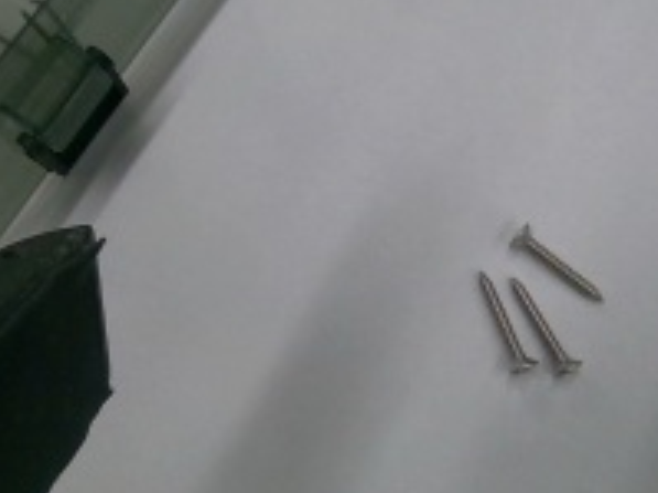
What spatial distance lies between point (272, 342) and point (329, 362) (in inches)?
0.54

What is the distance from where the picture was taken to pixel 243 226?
17.4 cm

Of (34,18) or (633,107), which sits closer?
(34,18)

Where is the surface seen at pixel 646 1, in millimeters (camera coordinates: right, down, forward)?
(82, -63, 179)

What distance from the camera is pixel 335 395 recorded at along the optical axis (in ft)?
0.537

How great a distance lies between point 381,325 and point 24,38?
0.319 ft

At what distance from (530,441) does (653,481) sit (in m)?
0.027

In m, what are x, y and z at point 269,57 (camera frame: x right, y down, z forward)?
(-0.015, -0.049, 0.184)

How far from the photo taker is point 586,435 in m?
0.157

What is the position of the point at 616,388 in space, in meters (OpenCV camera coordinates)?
(0.064, 0.032, 0.159)

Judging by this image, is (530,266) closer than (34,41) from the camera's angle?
No

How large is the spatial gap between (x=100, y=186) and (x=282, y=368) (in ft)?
0.211

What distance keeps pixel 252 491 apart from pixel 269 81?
98mm

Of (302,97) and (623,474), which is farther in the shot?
(302,97)

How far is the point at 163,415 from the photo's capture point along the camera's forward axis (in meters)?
0.166

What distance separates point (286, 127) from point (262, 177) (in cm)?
1.4

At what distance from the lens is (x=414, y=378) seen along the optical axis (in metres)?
0.163

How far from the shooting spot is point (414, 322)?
16.6cm

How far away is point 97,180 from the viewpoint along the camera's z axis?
0.180 metres

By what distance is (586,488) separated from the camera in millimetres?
155

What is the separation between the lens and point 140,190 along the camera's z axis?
0.178 metres
